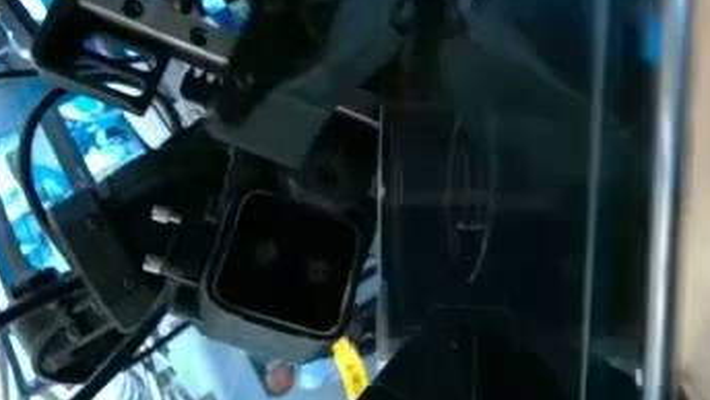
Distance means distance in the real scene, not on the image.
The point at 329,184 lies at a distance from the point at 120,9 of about 8 centimetres.
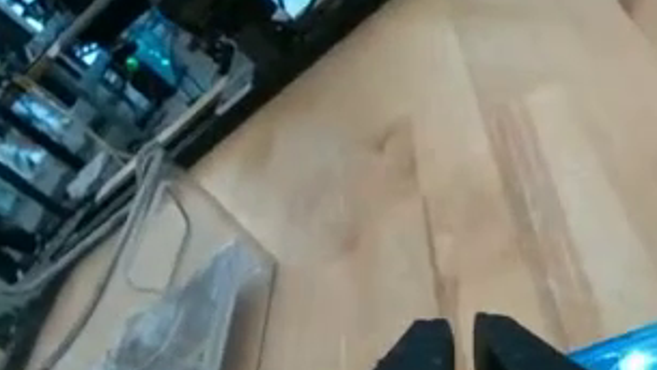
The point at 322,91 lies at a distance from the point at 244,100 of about 12 centimetres.
